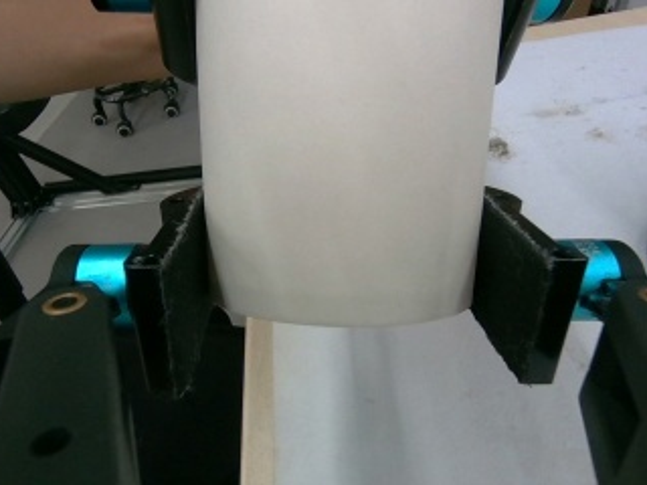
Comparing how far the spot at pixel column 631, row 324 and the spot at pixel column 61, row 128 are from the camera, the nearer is the spot at pixel column 631, row 324.
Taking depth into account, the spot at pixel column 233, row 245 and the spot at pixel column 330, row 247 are 2 centimetres apart.
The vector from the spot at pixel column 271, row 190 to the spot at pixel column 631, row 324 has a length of 6 centimetres.
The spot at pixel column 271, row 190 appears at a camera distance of 8 centimetres.
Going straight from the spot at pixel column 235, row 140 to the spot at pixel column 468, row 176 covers 4 centimetres.
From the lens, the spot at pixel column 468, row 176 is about 8 centimetres away.
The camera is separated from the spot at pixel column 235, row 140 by 8 centimetres.
